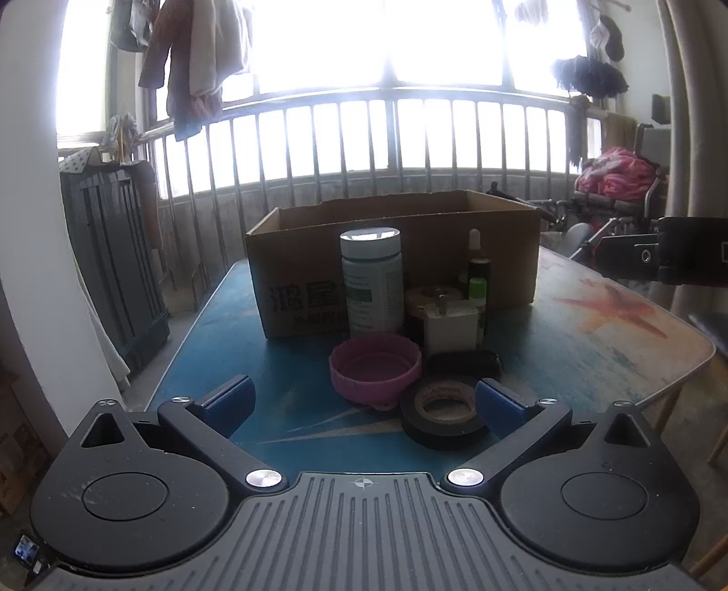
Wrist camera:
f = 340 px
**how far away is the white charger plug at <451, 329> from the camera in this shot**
10.2 inches

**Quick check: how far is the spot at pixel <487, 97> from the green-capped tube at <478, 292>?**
68.3 inches

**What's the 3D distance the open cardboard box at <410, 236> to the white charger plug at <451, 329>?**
3.9 inches

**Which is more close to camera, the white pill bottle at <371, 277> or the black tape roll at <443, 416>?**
the black tape roll

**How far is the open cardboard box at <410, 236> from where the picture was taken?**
12.2 inches

